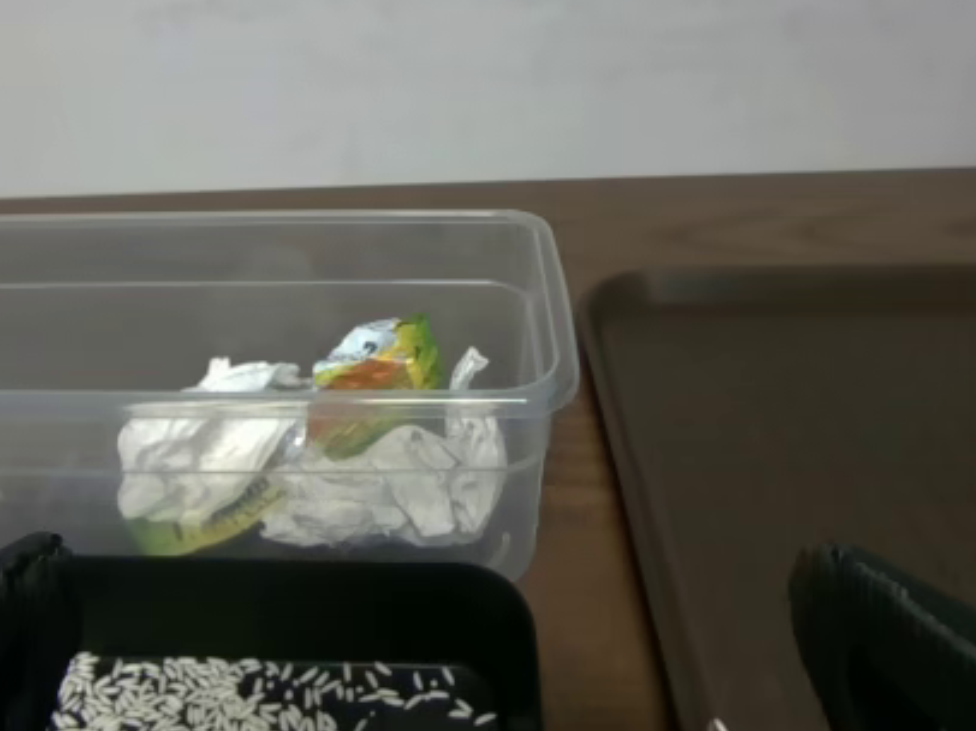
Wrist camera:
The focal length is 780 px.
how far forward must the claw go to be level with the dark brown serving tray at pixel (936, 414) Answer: 232 mm
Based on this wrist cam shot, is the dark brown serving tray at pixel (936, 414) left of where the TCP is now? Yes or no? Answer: no
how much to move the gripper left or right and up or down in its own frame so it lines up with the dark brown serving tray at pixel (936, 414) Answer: right by 234 mm / down by 133 mm
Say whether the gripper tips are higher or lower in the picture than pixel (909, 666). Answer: higher
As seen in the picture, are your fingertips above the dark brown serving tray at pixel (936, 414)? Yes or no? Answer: no
